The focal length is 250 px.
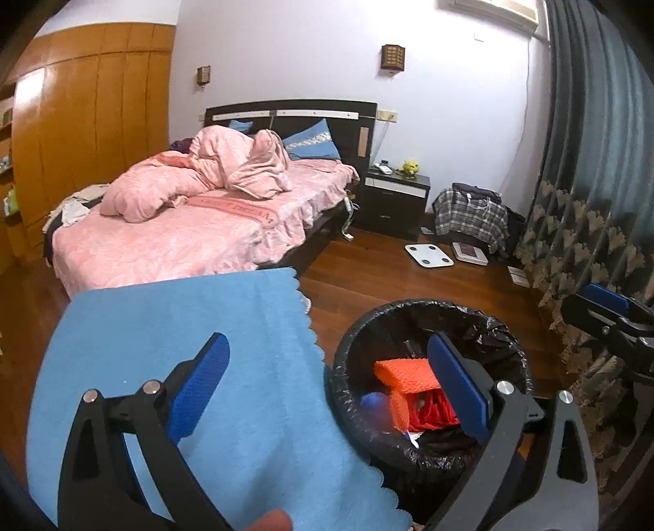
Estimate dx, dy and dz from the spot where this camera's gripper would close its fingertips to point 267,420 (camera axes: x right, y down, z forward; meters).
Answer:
(-0.078, 0.160, 0.143)

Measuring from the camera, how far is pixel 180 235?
0.770 meters

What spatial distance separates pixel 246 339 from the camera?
385 mm

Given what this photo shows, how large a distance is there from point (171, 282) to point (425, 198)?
1688 millimetres

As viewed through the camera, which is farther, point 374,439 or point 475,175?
point 475,175

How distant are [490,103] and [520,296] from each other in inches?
61.21

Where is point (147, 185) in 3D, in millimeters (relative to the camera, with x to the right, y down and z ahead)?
(-764, -352, 815)

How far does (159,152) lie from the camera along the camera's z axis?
264.6cm

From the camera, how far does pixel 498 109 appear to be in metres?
1.402

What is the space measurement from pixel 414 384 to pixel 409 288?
1.103 metres

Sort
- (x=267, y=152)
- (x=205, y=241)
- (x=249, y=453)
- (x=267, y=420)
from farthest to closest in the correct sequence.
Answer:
1. (x=267, y=152)
2. (x=205, y=241)
3. (x=267, y=420)
4. (x=249, y=453)

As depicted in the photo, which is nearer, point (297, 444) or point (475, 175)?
point (297, 444)

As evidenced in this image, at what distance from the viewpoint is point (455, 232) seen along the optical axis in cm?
182.4

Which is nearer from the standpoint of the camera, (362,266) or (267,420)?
(267,420)

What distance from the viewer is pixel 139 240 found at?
2.351 ft

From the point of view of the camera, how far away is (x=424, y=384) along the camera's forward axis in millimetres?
356

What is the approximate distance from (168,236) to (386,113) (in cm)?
189.6

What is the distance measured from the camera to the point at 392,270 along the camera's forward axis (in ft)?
5.067

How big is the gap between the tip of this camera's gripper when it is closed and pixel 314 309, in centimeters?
109.5

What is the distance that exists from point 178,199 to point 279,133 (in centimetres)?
147.7

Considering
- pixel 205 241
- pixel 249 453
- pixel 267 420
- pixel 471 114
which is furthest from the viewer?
pixel 471 114

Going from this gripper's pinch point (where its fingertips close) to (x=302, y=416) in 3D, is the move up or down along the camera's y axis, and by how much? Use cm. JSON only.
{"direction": "down", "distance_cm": 15.7}

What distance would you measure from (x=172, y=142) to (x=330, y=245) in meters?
2.909

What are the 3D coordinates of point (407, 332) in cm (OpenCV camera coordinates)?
(15.9, 12.8, 47.9)

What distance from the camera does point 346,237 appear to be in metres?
1.828

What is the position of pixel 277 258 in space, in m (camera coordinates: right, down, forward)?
(-0.216, -0.042, 1.041)

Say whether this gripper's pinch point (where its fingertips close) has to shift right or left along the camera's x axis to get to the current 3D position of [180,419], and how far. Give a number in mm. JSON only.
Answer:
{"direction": "left", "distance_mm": 50}
